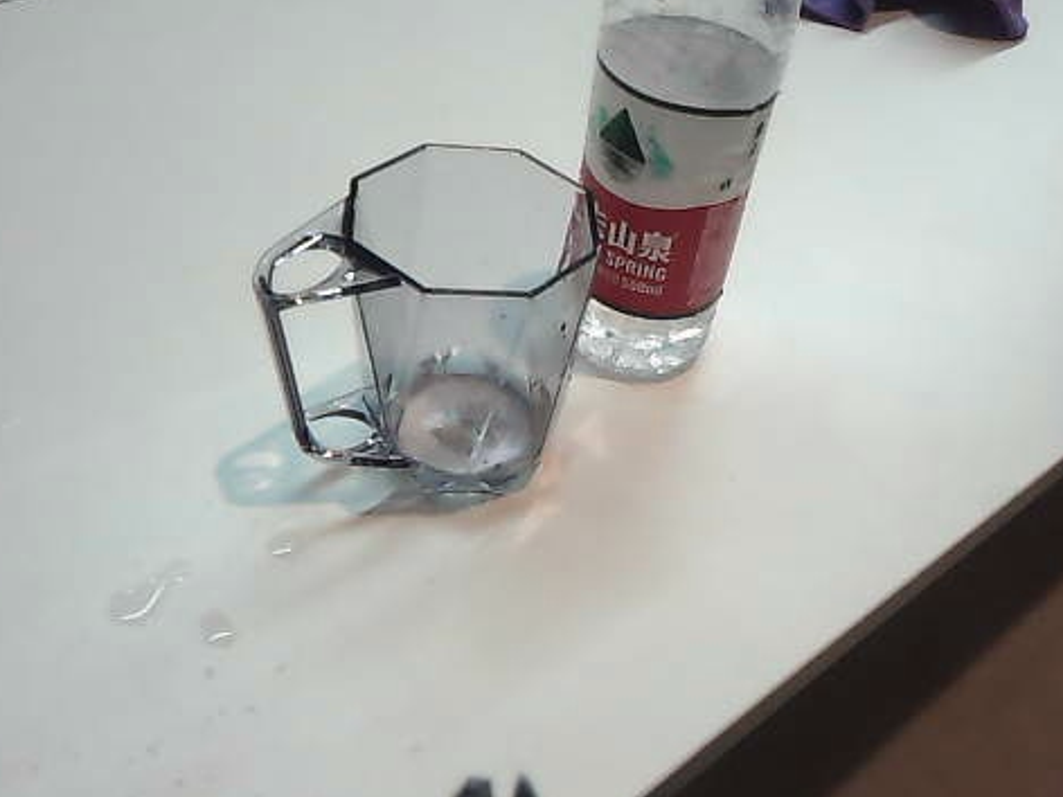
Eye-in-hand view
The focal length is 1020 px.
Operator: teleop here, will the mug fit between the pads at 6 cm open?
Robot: no
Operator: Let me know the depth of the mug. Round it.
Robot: 36 cm
